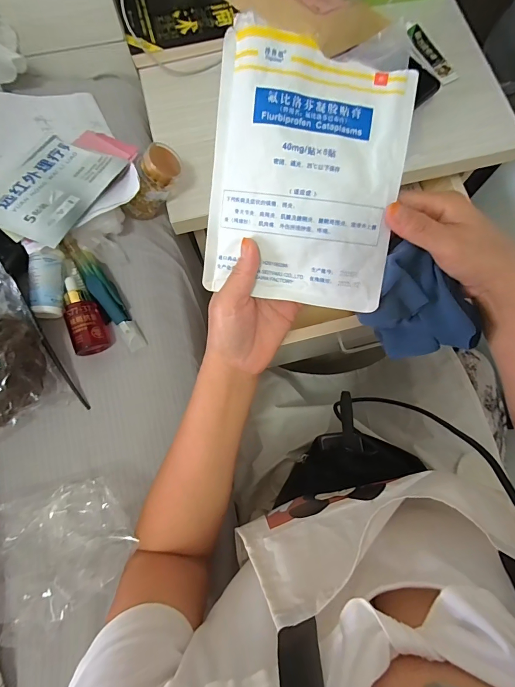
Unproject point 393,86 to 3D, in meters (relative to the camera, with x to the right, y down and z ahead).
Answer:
(0.100, -0.188, 0.248)

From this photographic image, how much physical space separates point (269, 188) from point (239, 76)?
0.258ft

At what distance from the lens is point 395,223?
0.259 metres

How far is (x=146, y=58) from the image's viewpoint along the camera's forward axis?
0.451 meters

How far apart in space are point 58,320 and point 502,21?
830mm

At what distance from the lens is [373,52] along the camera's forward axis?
43.2 centimetres

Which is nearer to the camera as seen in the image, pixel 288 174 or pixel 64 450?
pixel 288 174

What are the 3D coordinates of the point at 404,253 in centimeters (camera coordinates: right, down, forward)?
(11.6, -7.1, 26.8)

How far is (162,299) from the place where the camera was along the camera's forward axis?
1.363 ft

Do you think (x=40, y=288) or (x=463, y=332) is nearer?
(x=463, y=332)

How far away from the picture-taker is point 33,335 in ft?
1.139

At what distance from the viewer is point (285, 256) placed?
27.8cm

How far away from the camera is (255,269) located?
27.4 centimetres

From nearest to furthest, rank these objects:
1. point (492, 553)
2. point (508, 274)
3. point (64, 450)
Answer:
point (492, 553)
point (508, 274)
point (64, 450)

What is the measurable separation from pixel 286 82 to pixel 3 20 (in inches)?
16.73

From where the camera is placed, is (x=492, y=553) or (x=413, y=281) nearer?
(x=492, y=553)

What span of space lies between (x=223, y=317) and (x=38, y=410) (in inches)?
9.26

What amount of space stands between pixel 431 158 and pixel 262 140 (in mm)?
451

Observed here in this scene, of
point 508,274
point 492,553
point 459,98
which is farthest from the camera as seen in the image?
point 459,98

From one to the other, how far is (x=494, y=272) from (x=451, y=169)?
382mm

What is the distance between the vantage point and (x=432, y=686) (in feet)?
0.530

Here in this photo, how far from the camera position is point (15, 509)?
321 millimetres

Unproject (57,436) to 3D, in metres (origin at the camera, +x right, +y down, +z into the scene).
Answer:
(-0.211, 0.098, 0.357)
